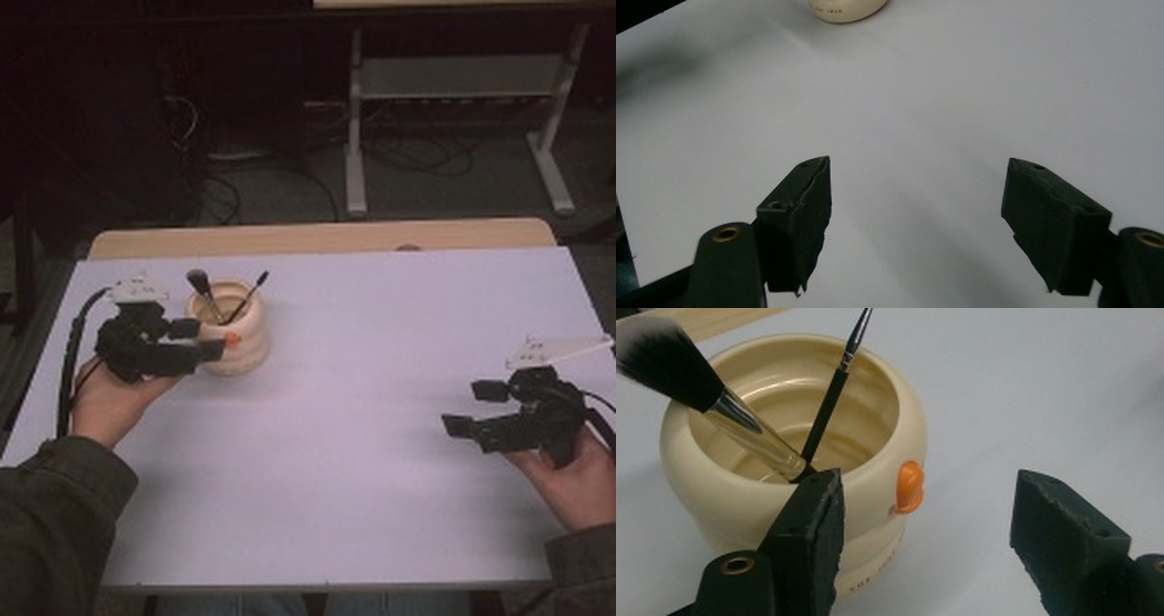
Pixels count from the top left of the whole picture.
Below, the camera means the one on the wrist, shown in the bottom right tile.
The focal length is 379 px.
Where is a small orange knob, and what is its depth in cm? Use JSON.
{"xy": [911, 489], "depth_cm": 13.7}
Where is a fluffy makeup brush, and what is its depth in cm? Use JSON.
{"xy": [667, 359], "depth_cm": 11.8}
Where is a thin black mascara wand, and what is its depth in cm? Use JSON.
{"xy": [844, 352], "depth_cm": 16.0}
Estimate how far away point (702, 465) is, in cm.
12.4
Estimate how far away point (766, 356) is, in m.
0.168
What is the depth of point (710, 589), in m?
0.062
